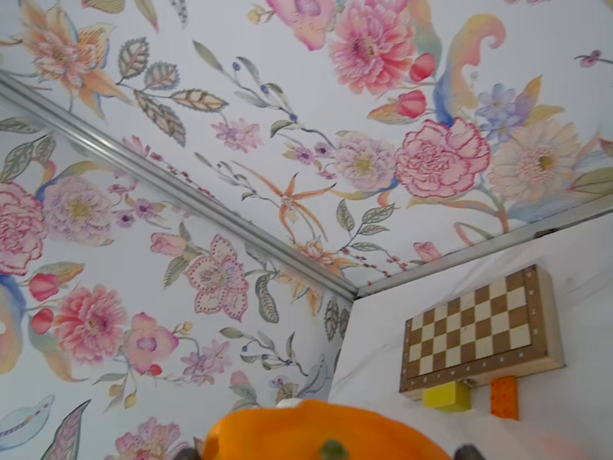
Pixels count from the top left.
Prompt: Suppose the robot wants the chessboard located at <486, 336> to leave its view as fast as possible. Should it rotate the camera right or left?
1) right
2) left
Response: 2

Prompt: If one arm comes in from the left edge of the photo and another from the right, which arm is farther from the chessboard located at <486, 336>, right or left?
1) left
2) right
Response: 1

